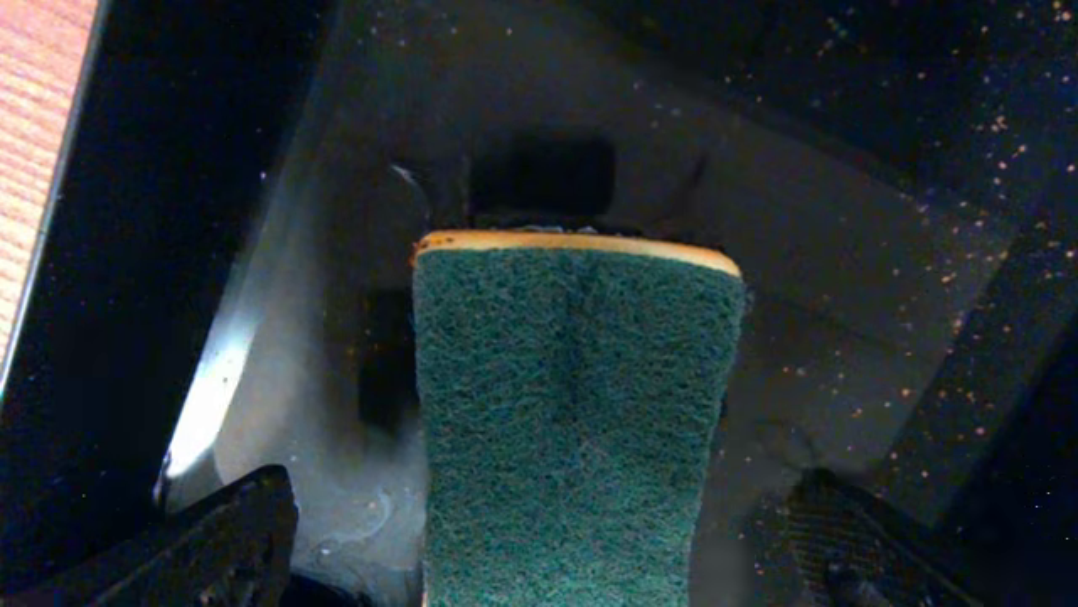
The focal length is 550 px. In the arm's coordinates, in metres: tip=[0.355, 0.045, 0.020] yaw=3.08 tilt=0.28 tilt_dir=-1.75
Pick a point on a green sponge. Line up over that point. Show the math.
Green sponge: at (578, 338)
Spot straight below the gripper: (536, 494)
Offset right in the picture ≈ 0.006 m
Offset up in the picture ≈ 0.028 m
Picture right, in the arm's axes = (cos(yaw), sin(yaw)) = (cos(3.08), sin(3.08)) = (-0.998, 0.062)
Picture up, in the arm's axes = (-sin(yaw), cos(yaw)) = (-0.062, -0.998)
Move = offset right · picture right + offset up · picture up = 0.006 · (-0.998, 0.062) + 0.028 · (-0.062, -0.998) = (-0.008, -0.028) m
Target = tip + move = (0.355, 0.045) + (-0.008, -0.028) = (0.347, 0.017) m
Length of the move = √((-0.008)² + (-0.028)²) = 0.029 m
Lined up before the move (within 0.02 m)? 0.029 ≥ 0.02, so no
